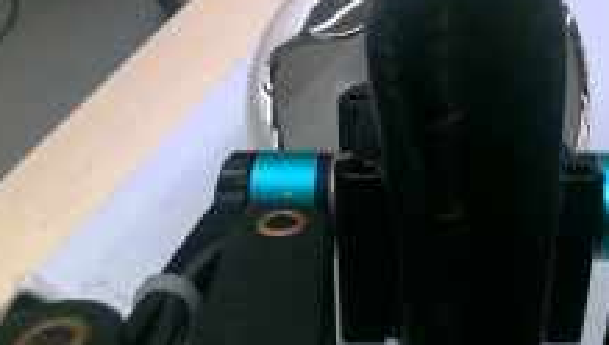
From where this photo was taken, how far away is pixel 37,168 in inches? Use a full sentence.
From where the picture was taken, pixel 37,168 is about 14.9 in away.
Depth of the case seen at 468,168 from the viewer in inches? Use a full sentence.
The case seen at 468,168 lies at roughly 2.8 in from the camera.
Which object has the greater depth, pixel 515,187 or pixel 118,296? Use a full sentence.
Depth comparison of pixel 515,187 and pixel 118,296: the farther is pixel 118,296.
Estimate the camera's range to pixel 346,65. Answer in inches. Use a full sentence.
The distance from the camera to pixel 346,65 is 8.3 in.
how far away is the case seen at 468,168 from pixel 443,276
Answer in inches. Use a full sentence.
Measured in 3D, the distance from pixel 443,276 to the case seen at 468,168 is 0.6 in.
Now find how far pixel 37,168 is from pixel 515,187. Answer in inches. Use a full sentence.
Between pixel 515,187 and pixel 37,168, the distance is 14.0 in.
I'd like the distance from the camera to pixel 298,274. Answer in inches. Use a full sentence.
From where the picture was taken, pixel 298,274 is about 2.8 in away.
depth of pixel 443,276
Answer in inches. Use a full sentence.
In camera coordinates, pixel 443,276 has a depth of 3.0 in.
